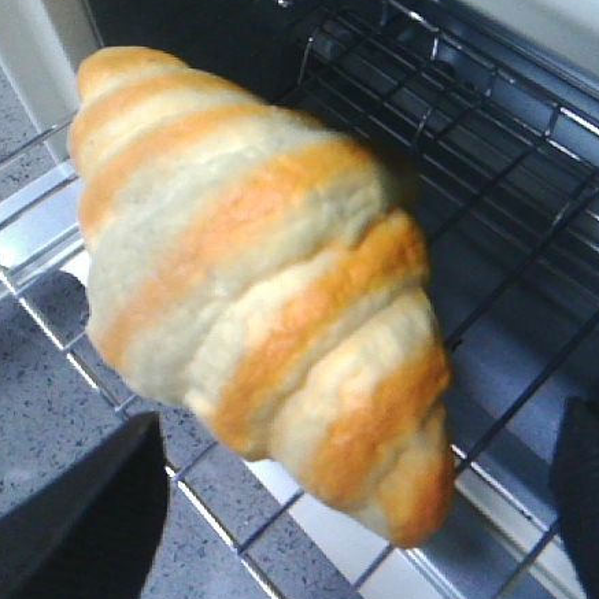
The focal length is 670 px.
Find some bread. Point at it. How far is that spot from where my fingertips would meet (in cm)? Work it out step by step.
Where the fingertips would meet: at (369, 454), depth ≈ 11.7 cm
Bread: at (258, 273), depth ≈ 14.2 cm
Ahead = object depth − fingertip depth = 14.2 − 11.7 = 2.5 cm
Right of the fingertips ≈ -2.3 cm
Down from the fingertips ≈ -3.2 cm
Total distance = √(ahead² + right² + down²) = √(2.5² + (-2.3)² + (-3.2)²) = 4.7 cm
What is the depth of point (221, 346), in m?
0.140
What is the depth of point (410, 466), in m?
0.142
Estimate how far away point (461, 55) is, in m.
0.283
